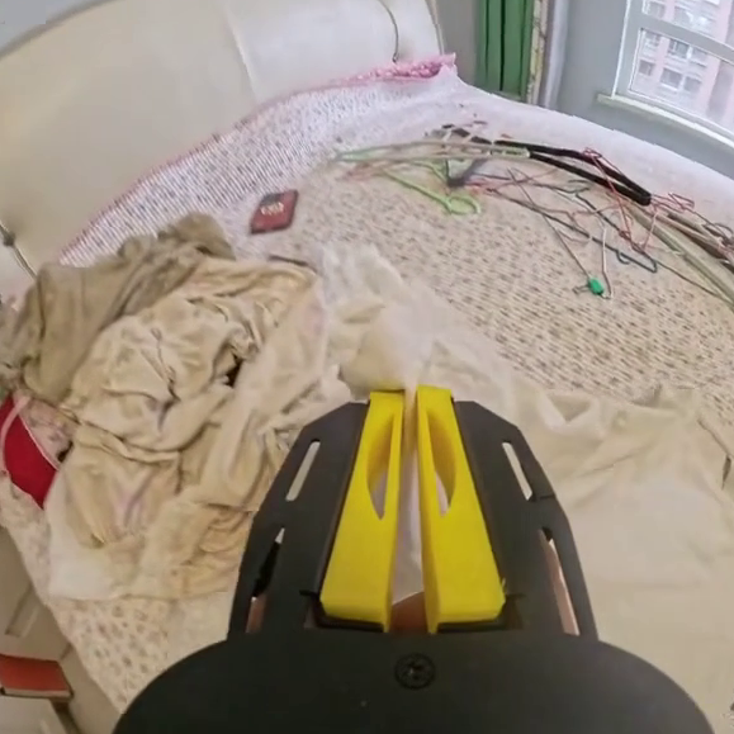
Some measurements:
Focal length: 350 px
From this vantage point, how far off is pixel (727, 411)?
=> 0.315 m
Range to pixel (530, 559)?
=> 0.059 m
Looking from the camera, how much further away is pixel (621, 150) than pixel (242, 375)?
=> 0.462 m
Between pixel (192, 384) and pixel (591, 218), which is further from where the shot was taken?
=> Pixel (591, 218)
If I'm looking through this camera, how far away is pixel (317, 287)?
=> 0.455 m
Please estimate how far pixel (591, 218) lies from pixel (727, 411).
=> 0.466 m
